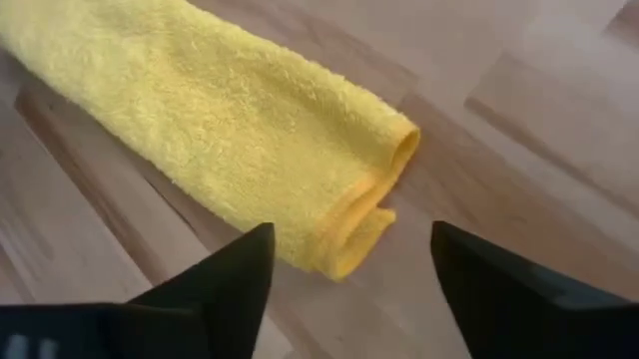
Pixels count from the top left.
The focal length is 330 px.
> What is the remaining forward travel for the fingers to reach the yellow towel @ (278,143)?
46 mm
> The yellow towel: left or right of the hand?
left
> Does the hand have to go higher or lower in its camera image to point at the yellow towel?
up
